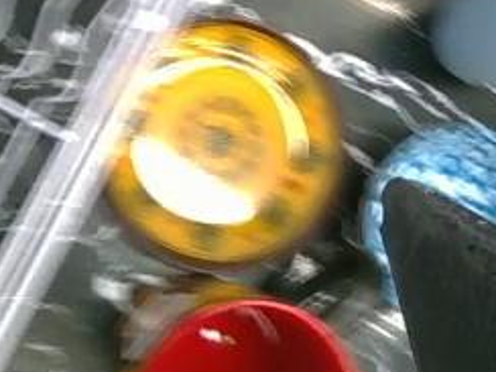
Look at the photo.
the yellow patterned plate at pixel (228, 163) → the blue patterned bowl at pixel (468, 163) length: 0.136 meters.
width (the yellow patterned plate): 0.132 meters.
